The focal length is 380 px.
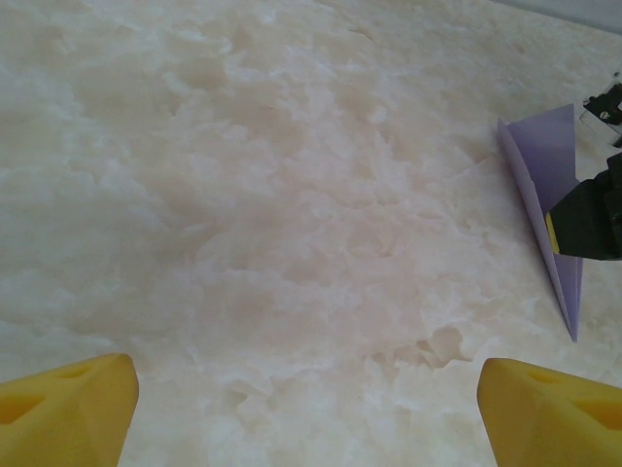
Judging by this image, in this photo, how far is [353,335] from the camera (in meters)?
0.26

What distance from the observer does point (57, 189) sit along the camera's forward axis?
0.769ft

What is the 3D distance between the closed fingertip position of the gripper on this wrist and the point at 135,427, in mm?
152

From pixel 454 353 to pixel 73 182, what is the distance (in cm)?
28.1

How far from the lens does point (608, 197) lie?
24.6 cm

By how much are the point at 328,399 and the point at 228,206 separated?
0.464 ft

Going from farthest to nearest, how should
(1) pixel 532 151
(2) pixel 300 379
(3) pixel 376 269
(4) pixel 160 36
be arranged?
(1) pixel 532 151 > (4) pixel 160 36 > (3) pixel 376 269 > (2) pixel 300 379

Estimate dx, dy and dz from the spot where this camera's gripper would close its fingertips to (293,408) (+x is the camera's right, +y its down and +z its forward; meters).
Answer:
(-0.007, 0.067, 0.132)

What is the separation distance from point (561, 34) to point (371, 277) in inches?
19.43

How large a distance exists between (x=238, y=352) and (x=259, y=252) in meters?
0.07

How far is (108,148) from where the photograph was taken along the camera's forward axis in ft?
0.84

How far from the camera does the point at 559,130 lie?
326mm

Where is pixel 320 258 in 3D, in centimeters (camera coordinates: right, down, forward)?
(1.1, 1.5, 27.0)

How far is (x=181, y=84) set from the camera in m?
0.29

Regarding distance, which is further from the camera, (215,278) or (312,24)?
(312,24)

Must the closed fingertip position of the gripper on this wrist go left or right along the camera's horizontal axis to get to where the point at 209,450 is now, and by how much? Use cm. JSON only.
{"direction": "left", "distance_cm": 5.2}

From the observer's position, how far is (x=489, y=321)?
0.29 m

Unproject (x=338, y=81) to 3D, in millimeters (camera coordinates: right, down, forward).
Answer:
(31, -142, 348)

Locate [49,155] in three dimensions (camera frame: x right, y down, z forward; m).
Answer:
(-0.163, -0.052, 0.241)

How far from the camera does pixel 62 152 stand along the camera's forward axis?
24.5 cm

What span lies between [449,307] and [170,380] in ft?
0.66

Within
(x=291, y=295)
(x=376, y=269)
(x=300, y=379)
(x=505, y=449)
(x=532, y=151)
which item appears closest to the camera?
(x=505, y=449)

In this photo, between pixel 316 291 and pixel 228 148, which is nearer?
pixel 316 291

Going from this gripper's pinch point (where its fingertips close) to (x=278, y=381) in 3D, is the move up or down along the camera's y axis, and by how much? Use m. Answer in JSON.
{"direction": "down", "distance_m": 0.053}

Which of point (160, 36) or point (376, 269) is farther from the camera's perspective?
point (160, 36)

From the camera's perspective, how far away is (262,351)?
9.18 inches

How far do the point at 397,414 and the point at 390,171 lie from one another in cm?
18.7
